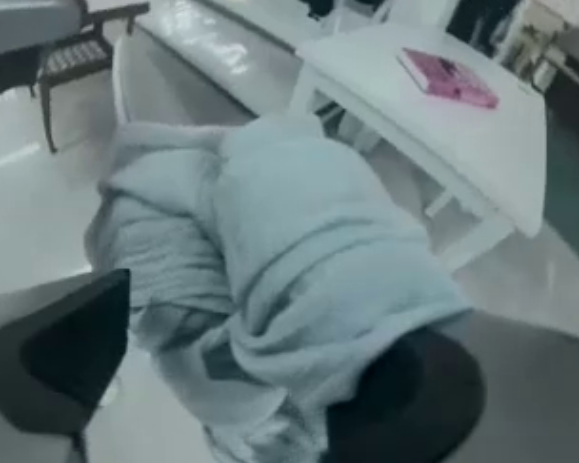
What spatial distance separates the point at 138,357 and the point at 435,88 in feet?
3.846

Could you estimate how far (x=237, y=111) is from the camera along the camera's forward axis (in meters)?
1.490

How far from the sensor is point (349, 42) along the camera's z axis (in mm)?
644

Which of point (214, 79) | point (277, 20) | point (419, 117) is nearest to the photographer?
point (419, 117)

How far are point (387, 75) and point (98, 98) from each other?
1547 mm

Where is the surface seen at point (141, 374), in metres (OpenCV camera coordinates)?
(-0.460, 0.512, 0.903)

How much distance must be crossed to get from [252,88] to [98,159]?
902 millimetres

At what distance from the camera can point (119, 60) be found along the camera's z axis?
0.687 ft

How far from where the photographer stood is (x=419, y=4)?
924 millimetres

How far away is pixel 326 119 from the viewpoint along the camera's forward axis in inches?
58.65

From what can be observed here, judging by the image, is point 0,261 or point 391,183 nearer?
point 0,261

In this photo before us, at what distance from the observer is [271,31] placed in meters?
0.959

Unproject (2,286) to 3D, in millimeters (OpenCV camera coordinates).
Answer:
(-1017, 299, 779)

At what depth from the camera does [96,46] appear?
99.5cm

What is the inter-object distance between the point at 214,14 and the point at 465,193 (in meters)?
2.208

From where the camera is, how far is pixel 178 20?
62.77 inches

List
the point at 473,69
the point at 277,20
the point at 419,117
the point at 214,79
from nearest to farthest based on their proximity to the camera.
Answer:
1. the point at 419,117
2. the point at 473,69
3. the point at 277,20
4. the point at 214,79

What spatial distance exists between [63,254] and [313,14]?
1.284m

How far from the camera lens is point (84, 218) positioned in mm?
1003

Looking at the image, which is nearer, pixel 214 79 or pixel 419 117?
pixel 419 117

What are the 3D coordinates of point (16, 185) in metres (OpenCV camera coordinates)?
(-1.203, -0.114, 0.923)

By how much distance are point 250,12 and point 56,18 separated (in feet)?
3.849

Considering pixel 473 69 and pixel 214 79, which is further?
pixel 214 79
